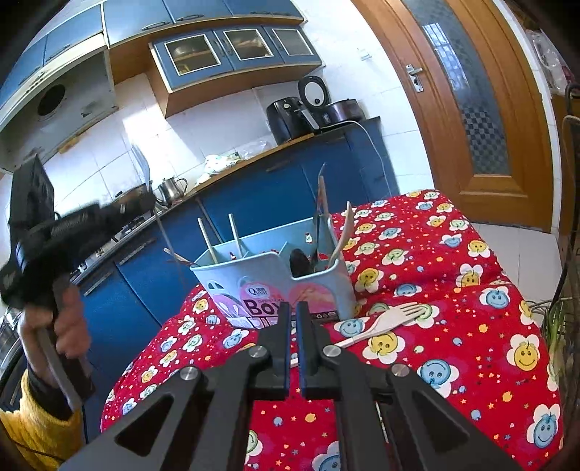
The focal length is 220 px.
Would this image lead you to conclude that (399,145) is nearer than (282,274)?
No

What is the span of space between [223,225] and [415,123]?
1.252m

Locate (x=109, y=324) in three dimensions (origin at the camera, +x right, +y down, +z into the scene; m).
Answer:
(-0.656, 0.264, 0.572)

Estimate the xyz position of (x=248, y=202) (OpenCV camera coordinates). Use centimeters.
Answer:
(-16.4, -18.8, 83.0)

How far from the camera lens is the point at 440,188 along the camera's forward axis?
114.0 centimetres

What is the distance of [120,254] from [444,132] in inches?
64.71

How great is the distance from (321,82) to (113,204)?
5.431 feet

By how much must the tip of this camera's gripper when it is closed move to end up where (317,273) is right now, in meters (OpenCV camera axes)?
(0.025, -0.015, 0.088)

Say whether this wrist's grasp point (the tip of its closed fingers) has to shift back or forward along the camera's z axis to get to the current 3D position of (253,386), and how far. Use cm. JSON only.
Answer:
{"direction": "back", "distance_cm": 6.5}

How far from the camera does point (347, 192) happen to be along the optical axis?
3.725 ft

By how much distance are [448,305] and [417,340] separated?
51 millimetres

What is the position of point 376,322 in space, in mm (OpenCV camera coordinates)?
(85, 71, 203)

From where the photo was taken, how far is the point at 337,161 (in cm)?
106.2

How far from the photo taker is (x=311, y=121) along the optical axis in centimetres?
105.4

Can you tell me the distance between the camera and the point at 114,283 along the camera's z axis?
1.901ft

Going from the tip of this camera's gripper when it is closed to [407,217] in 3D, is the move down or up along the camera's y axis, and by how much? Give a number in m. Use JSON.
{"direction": "up", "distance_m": 0.098}

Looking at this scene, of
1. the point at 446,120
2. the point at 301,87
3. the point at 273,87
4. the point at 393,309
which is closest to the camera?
the point at 393,309

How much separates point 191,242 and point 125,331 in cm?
42.8

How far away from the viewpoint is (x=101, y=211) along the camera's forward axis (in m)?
0.132

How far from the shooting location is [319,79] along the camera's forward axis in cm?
122.8

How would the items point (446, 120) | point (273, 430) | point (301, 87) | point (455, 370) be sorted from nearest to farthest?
1. point (455, 370)
2. point (273, 430)
3. point (446, 120)
4. point (301, 87)

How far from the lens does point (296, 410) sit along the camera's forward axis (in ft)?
0.522

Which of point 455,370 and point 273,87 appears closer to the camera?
point 455,370

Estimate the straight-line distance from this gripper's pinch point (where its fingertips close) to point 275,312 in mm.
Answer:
136

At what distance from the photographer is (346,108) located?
1.141 metres

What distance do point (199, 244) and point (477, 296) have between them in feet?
2.569

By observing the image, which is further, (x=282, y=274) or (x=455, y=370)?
(x=282, y=274)
